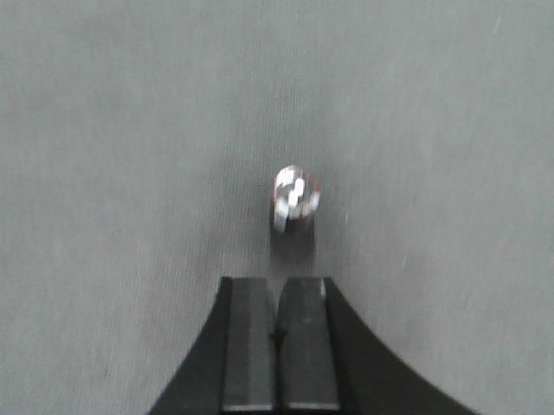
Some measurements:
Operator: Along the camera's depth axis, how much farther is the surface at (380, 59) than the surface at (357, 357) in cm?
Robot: 26.9 centimeters.
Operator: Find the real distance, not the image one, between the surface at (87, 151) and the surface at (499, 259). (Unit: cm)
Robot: 29.7 centimeters.
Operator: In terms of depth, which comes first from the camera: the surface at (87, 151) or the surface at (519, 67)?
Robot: The surface at (87, 151).
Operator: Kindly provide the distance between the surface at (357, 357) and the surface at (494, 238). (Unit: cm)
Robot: 26.5 centimeters.
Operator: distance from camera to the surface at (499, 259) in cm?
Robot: 29.9 centimeters.
